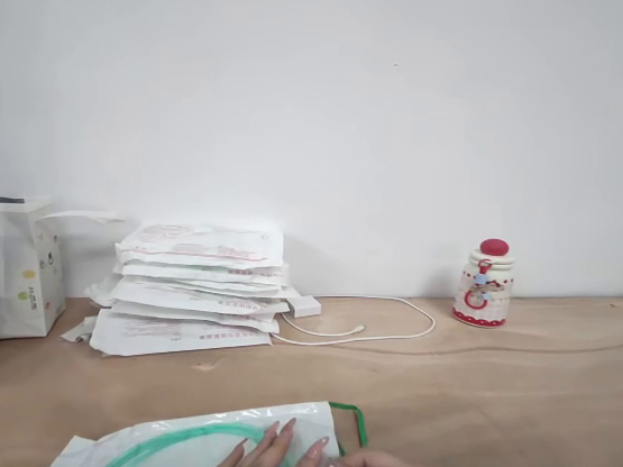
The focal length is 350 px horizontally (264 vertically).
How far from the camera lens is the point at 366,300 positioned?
700 mm

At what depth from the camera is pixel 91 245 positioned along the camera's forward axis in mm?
560

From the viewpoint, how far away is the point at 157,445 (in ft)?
1.035

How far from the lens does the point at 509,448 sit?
393 millimetres

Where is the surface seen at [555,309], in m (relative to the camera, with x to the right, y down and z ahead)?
(0.444, 0.182, 0.717)

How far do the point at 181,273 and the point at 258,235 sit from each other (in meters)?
0.139

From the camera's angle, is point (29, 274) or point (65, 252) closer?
point (29, 274)

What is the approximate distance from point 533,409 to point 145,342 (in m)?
0.484

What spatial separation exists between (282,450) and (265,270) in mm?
294

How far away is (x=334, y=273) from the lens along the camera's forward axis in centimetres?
68.2

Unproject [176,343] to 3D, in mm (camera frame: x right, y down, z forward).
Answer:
(-192, 205, 492)

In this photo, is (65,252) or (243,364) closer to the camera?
(243,364)

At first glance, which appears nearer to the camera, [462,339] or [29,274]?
[29,274]

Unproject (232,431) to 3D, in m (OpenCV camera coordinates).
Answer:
(-0.073, 0.233, 0.326)

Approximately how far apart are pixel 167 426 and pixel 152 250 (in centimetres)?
26.9

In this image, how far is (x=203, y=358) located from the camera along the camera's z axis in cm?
48.5

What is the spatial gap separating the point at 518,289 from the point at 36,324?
2.769ft

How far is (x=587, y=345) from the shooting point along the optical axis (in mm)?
597

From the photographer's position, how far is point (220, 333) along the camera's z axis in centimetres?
51.9

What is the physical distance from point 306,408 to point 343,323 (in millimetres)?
280

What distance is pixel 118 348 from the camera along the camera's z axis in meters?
0.462
